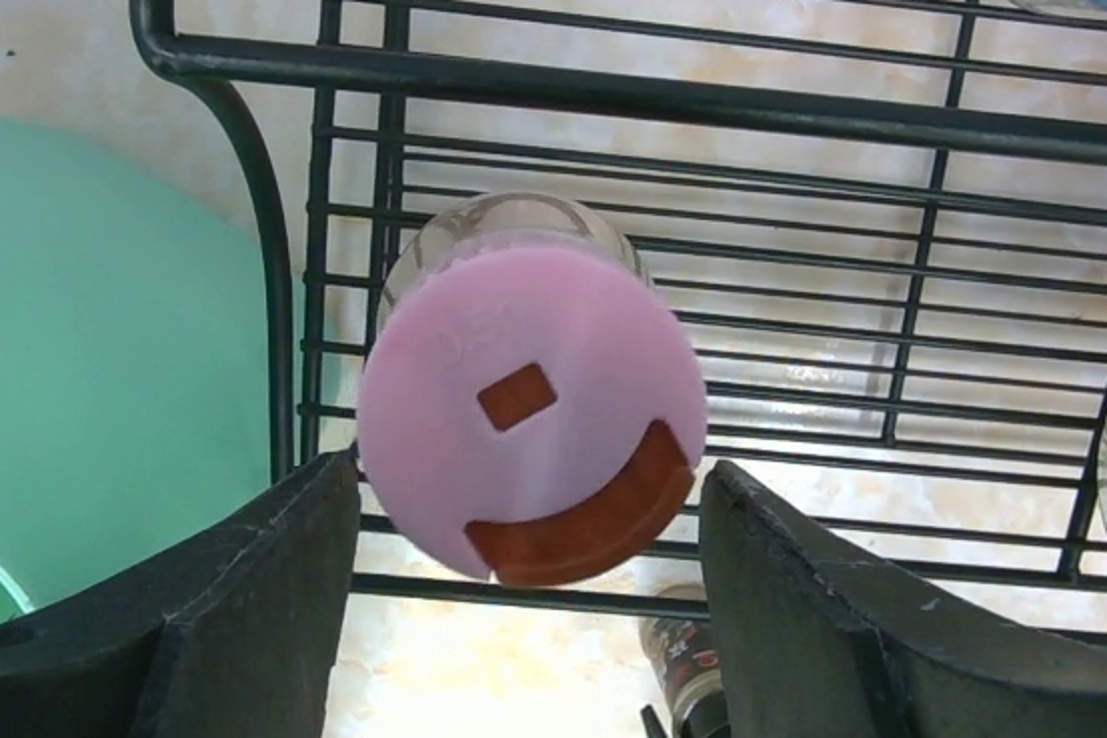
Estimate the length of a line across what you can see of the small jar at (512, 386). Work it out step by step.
Real span ≈ 4.6 cm
Opposite edges: (372, 351), (704, 434)
Span in the image = sqrt((704 - 372)^2 + (434 - 351)^2) = 342 px
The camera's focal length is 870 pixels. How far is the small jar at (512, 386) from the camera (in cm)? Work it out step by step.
Distance from the camera = focal length * real span / span in the image = 870 * 4.6 / 342 = 11.7 cm
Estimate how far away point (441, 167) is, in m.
0.346
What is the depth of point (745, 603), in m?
0.118
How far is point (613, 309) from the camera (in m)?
0.113
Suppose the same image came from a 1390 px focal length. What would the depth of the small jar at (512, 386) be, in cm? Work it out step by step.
Distance from the camera = focal length * real span / span in the image = 1390 * 4.6 / 342 = 18.7 cm
